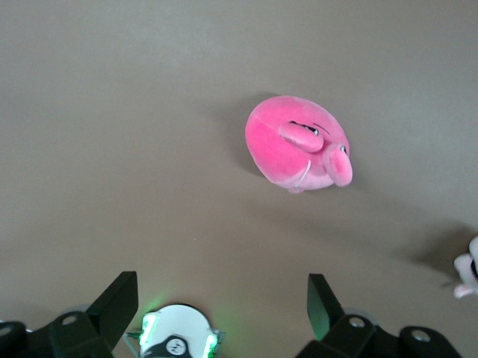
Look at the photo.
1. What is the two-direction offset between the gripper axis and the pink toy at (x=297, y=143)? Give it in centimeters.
Move the gripper 8 cm right and 9 cm up.
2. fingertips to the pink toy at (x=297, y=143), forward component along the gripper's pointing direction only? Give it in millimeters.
Approximately 221 mm.
